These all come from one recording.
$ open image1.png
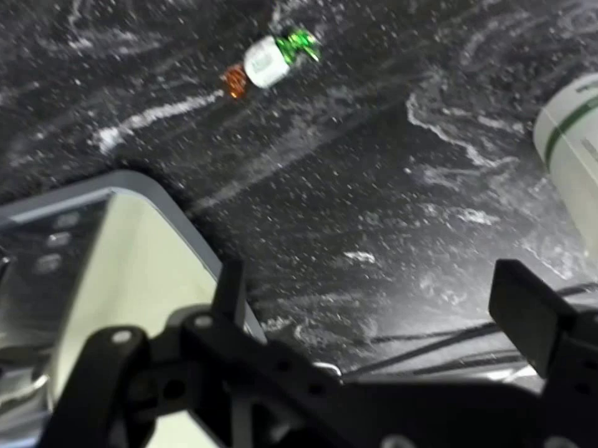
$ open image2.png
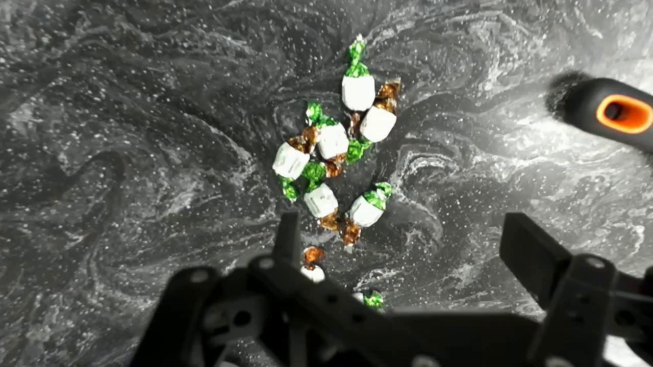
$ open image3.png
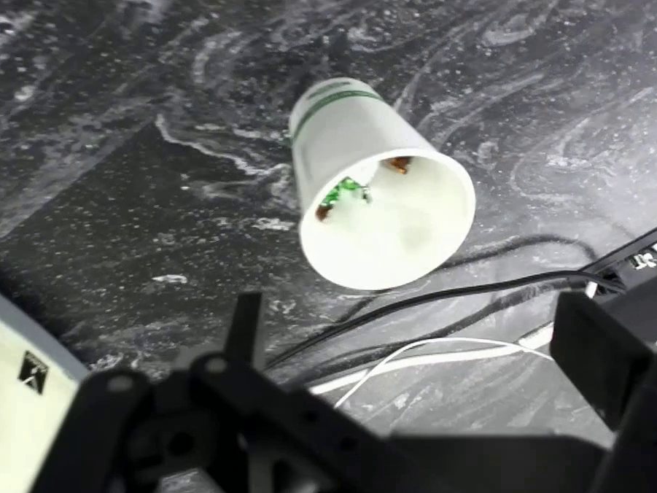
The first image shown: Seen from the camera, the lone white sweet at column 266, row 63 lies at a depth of 24.1cm.
